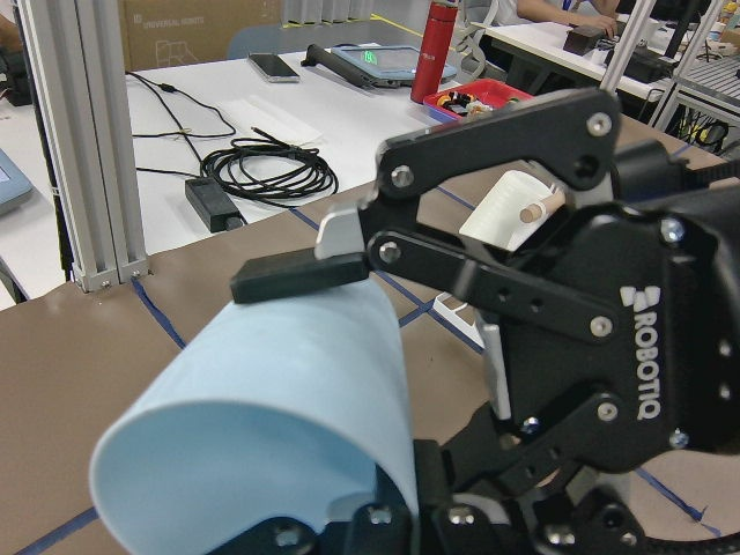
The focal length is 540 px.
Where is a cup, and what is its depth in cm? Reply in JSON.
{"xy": [279, 394], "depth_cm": 11.8}
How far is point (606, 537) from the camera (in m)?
0.106
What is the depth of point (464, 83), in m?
1.361
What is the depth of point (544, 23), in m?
2.268
